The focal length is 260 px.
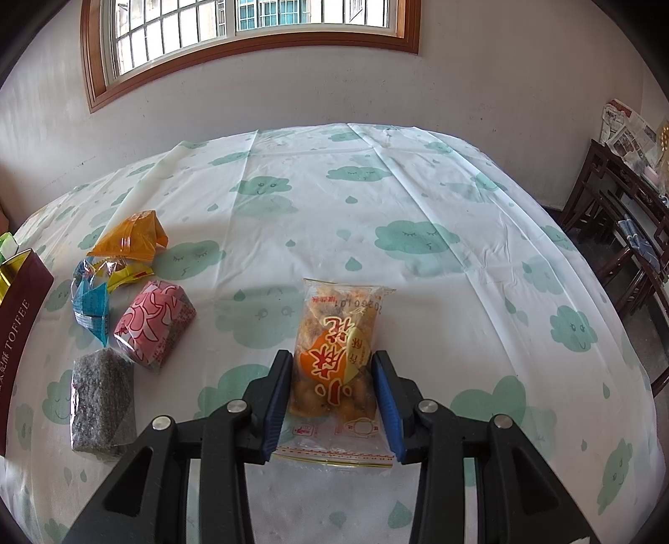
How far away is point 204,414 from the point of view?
102 millimetres

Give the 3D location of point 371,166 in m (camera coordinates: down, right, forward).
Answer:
(-0.130, 0.046, 0.294)

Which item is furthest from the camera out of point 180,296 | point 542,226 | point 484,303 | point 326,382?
point 542,226

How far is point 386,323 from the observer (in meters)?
0.143

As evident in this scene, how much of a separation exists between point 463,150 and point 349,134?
0.660 feet

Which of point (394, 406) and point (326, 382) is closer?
point (394, 406)

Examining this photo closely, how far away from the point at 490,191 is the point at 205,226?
323 millimetres

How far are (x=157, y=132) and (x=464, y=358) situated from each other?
132.7cm

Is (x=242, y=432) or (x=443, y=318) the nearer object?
(x=242, y=432)

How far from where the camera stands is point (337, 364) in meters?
0.102

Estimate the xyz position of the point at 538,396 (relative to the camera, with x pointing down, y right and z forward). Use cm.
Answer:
(7.1, 12.3, 10.5)

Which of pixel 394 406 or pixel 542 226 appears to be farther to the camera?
pixel 542 226

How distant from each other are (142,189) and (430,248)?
0.357m

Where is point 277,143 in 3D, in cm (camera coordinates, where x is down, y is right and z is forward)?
(-20.1, -8.6, 35.9)

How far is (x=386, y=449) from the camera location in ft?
0.304

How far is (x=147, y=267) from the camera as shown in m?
0.161

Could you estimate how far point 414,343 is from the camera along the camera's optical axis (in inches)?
5.27

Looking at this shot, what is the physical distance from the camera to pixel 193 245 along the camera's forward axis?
19.0 cm

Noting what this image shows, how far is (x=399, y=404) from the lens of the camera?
7.6 centimetres

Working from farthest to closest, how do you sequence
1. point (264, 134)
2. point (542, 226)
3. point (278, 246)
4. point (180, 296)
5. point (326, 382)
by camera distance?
point (264, 134), point (542, 226), point (278, 246), point (180, 296), point (326, 382)

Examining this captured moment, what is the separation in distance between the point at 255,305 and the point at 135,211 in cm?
23.5

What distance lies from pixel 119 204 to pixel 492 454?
438mm

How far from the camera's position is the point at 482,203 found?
247 mm
